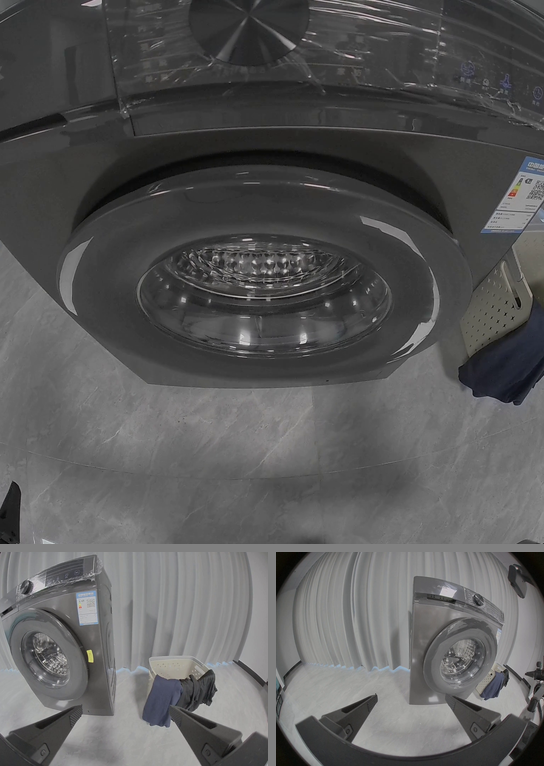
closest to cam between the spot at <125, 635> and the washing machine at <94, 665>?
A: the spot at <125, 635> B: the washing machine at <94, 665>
B
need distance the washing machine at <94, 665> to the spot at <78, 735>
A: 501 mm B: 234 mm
A
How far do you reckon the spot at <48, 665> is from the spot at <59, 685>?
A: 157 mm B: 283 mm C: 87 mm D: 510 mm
A
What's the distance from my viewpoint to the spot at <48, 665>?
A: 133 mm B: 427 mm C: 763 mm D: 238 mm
B
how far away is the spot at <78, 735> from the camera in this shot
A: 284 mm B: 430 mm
B
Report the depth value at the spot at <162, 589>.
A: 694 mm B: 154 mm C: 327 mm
A
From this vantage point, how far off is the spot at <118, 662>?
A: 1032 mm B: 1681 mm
A
